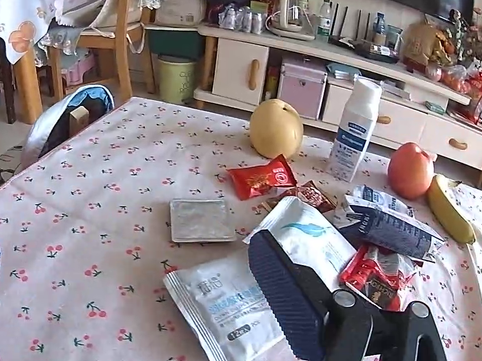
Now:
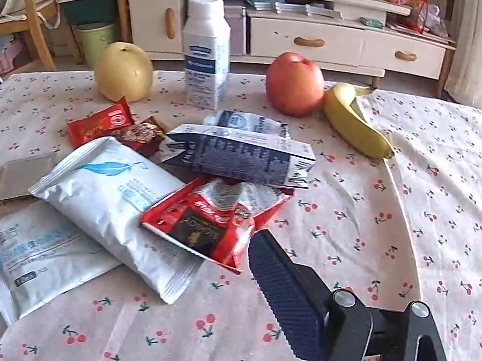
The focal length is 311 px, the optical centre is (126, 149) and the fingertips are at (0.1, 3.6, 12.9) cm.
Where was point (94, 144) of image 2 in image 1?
[287, 202]
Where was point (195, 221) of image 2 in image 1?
[376, 283]
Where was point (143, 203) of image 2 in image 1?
[338, 265]
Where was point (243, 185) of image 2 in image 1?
[397, 255]
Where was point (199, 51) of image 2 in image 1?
[356, 129]
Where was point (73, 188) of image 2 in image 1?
[291, 245]
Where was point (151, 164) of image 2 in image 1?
[335, 229]
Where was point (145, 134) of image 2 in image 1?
[315, 198]
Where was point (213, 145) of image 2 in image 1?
[386, 221]
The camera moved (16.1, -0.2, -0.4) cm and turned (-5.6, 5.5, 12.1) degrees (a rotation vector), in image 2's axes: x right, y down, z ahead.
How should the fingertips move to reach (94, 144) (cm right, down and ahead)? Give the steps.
In image 1: (287, 202)
Lens distortion: too large to triangulate
Depth ≈ 28.4 cm
Right of the camera = (x - centre x) * depth / focal length = (94 - 126) * 28.4 / 311 = -2.9 cm
Down from the camera = (y - centre y) * depth / focal length = (144 - 149) * 28.4 / 311 = -0.5 cm
Offset = (right, down, depth) - fingertips = (-2.9, -0.5, 28.4) - (0.1, 3.6, 12.9) = (-3.0, -4.1, 15.5) cm
Is that point where the fingertips would close? no
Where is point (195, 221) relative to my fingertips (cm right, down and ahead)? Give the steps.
In image 1: (376, 283)
Lens distortion: too large to triangulate
Depth ≈ 21.0 cm
Right of the camera ≈ 4.8 cm
Down from the camera ≈ 5.1 cm
Offset = (right, down, depth) - fingertips = (4.8, 5.1, 21.0) - (0.1, 3.6, 12.9) = (4.7, 1.5, 8.1) cm
Is that point where the fingertips would close? no
